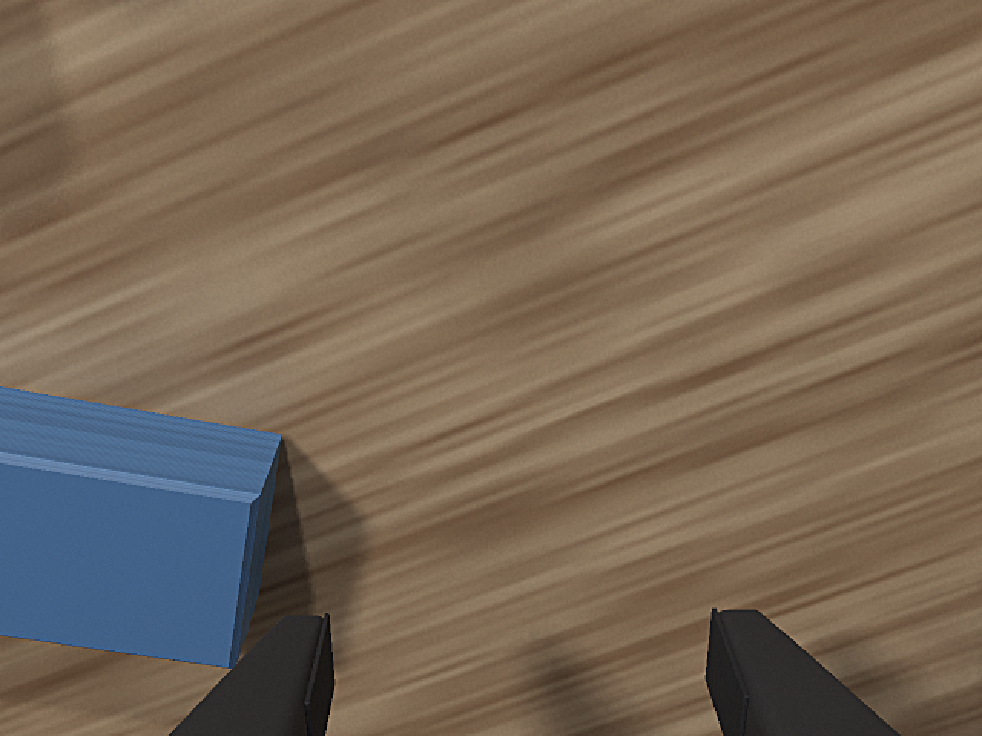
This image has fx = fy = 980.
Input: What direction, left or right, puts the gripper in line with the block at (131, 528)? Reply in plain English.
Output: To bring the tool in line with the block at (131, 528), nudge it left.
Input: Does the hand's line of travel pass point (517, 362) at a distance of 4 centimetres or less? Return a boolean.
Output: True
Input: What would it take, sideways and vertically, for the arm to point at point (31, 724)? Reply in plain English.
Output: The planar move that aligns the end effector with point (31, 724) is 12.1 centimetres to the left and 7.5 centimetres down.
